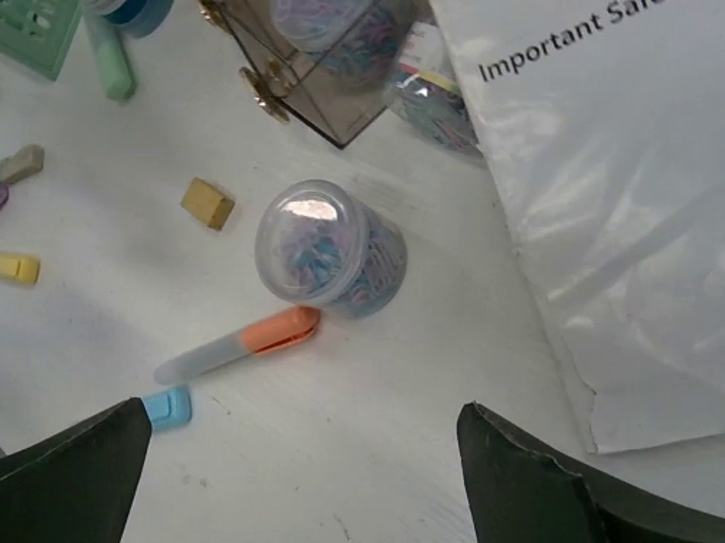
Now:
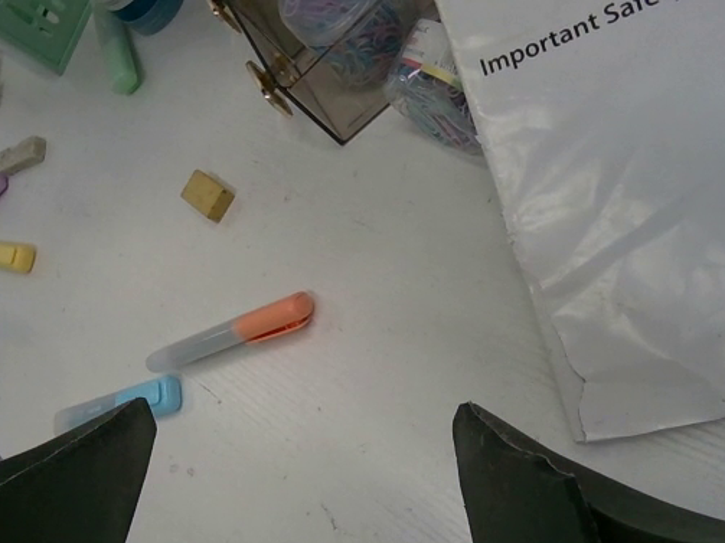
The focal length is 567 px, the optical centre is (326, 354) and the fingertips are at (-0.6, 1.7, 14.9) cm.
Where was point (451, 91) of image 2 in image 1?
[450, 96]
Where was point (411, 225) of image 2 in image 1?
[414, 231]
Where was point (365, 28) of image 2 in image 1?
[360, 31]
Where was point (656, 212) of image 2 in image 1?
[666, 218]
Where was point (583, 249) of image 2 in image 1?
[591, 259]
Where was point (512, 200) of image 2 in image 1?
[516, 210]
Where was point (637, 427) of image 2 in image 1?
[650, 439]
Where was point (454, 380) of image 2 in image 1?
[463, 391]
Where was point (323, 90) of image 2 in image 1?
[320, 93]
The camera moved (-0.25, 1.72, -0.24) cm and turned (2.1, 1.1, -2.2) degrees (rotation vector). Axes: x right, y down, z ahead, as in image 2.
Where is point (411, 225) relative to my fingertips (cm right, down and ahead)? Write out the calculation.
Same point in image 1: (414, 231)
Lens distortion: small
With the camera's turn undone = (414, 231) rotated by (-2.1, -1.1, 2.2) degrees = (407, 256)
Disparity in y = 256 − 225 = 31 px
Pixels from centre = 256 − 354 = -98 px
Depth = (focal length × move down − pixels from centre × move ahead) / disparity = (567 × 1.72 − (-98) × (-0.24)) / 31 = (975.24 − 23.52) / 31 = 951.72 / 31 = 30.7 cm
Right of the camera = (x − centre x) × depth / focal length = (411 − 326) × 30.7 / 567 = 4.6 cm
Down from the camera = (y − centre y) × depth / focal length = (225 − 354) × 30.7 / 567 = -7.0 cm
Offset = (right, down, depth) − fingertips = (4.6, -7.0, 30.7) − (-0.6, 1.7, 14.9) = (5.2, -8.7, 15.8) cm
Between the fingers? no
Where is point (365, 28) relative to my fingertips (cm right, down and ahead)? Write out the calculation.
Same point in image 1: (360, 31)
Lens distortion: small
With the camera's turn undone = (360, 31) rotated by (-2.1, -1.1, 2.2) degrees = (360, 60)
Disparity in y = 60 − 28 = 32 px
Pixels from centre = 60 − 354 = -294 px
Depth = (focal length × move down − pixels from centre × move ahead) / disparity = (567 × 1.72 − (-294) × (-0.24)) / 32 = (975.24 − 70.56) / 32 = 904.68 / 32 = 28.3 cm
Right of the camera ≈ 2.0 cm
Down from the camera ≈ -16.5 cm
Offset = (right, down, depth) − fingertips = (2.0, -16.5, 28.3) − (-0.6, 1.7, 14.9) = (2.6, -18.2, 13.4) cm
Between the fingers? no
